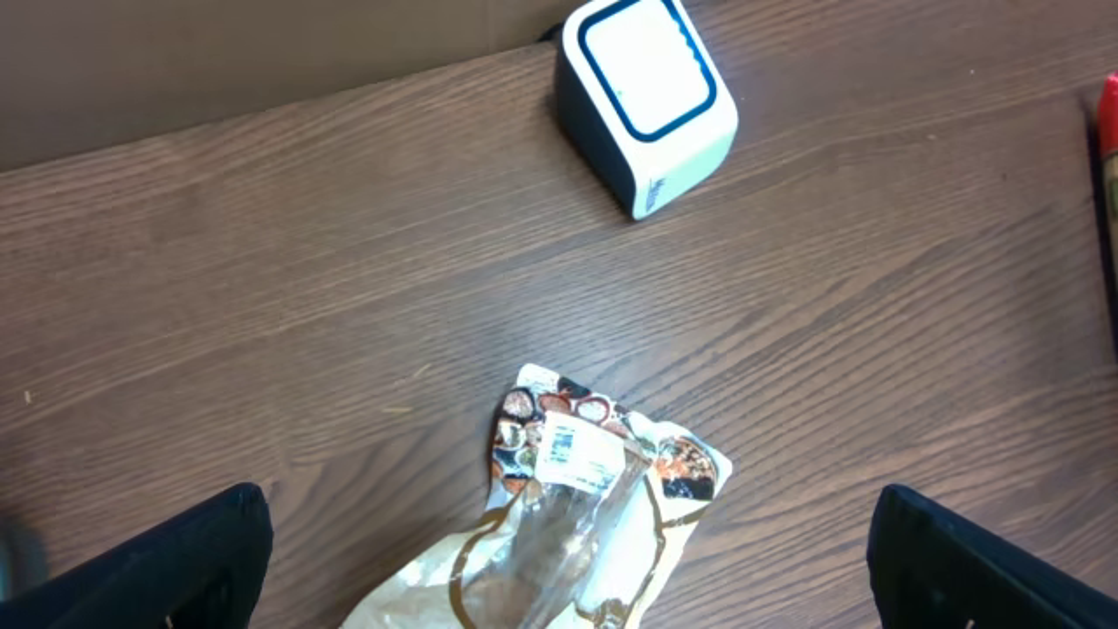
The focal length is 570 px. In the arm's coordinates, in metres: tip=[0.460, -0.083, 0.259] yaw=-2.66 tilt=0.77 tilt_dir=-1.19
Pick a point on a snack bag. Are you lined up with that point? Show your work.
Snack bag: at (647, 483)
Spot straight below the gripper: (517, 503)
Gap right in the image ~ 0.080 m
Gap up in the image ~ 0.012 m
Image right, in the arm's axes = (cos(yaw), sin(yaw)) = (cos(-2.66), sin(-2.66)) = (-0.886, -0.463)
Image up, in the arm's axes = (-sin(yaw), cos(yaw)) = (0.463, -0.886)
Move = gap right * image right + gap up * image up = 0.080 * (-0.886, -0.463) + 0.012 * (0.463, -0.886) = (-0.065, -0.048) m
New position = tip + move = (0.460, -0.083) + (-0.065, -0.048) = (0.395, -0.131) m
Distance to move = sqrt((-0.065)**2 + (-0.048)**2) = 0.081 m
Lined up (within 0.02 m)? 0.081 >= 0.02, so no
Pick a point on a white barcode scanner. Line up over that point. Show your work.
White barcode scanner: at (647, 107)
Spot straight below the gripper: (517, 503)
Gap right in the image ~ 0.072 m
Gap up in the image ~ 0.234 m
Image right, in the arm's axes = (cos(yaw), sin(yaw)) = (cos(-2.66), sin(-2.66)) = (-0.886, -0.463)
Image up, in the arm's axes = (-sin(yaw), cos(yaw)) = (0.463, -0.886)
Move = gap right * image right + gap up * image up = 0.072 * (-0.886, -0.463) + 0.234 * (0.463, -0.886) = (0.045, -0.241) m
New position = tip + move = (0.460, -0.083) + (0.045, -0.241) = (0.505, -0.324) m
Distance to move = sqrt(0.045**2 + (-0.241)**2) = 0.245 m
Lined up already (within 0.02 m)? 0.245 >= 0.02, so no
